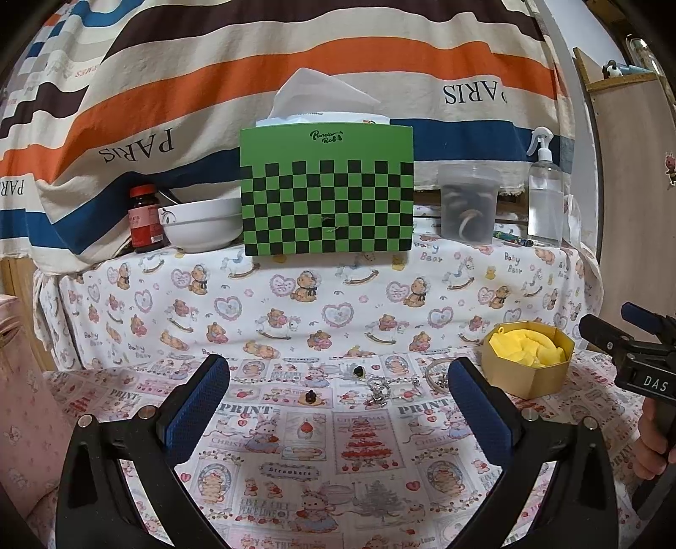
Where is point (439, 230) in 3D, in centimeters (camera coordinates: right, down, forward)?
(15.9, -8.0, 37.4)

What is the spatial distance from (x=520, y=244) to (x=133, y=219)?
1.905 ft

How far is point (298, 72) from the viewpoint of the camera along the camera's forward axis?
0.217 metres

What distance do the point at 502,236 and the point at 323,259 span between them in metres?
0.300

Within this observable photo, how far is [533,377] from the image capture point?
0.195m

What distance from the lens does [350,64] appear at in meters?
0.277

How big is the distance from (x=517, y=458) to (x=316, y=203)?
0.794ft

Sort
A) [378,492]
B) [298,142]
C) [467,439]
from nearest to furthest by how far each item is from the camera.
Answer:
[378,492] → [467,439] → [298,142]

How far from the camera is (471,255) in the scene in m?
0.291

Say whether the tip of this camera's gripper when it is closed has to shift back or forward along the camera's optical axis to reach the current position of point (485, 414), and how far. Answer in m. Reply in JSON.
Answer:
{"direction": "back", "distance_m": 0.061}

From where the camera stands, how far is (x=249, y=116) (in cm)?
30.1

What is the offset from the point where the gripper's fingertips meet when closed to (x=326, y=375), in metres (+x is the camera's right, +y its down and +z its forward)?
(-0.011, 0.073, 0.155)

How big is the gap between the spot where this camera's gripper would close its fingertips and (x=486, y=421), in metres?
0.082

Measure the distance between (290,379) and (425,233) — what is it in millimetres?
282

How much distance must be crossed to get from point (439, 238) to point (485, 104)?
0.764 feet

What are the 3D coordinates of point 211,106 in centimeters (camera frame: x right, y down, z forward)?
(-17.3, -24.1, 26.6)

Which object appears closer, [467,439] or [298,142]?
[467,439]

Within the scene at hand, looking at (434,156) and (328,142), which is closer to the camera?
(328,142)

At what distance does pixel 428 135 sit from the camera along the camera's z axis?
32.3cm

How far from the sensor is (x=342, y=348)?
0.316 meters

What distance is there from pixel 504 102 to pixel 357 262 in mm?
340

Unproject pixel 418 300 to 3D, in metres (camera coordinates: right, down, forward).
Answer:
(0.100, 0.023, 0.305)

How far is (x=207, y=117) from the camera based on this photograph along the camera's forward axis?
0.272 metres

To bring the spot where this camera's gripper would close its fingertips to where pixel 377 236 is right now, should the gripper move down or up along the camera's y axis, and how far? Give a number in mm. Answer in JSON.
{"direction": "up", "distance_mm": 81}

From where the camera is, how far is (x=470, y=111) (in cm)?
29.6

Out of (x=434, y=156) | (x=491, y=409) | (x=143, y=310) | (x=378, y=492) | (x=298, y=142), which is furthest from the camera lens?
(x=434, y=156)
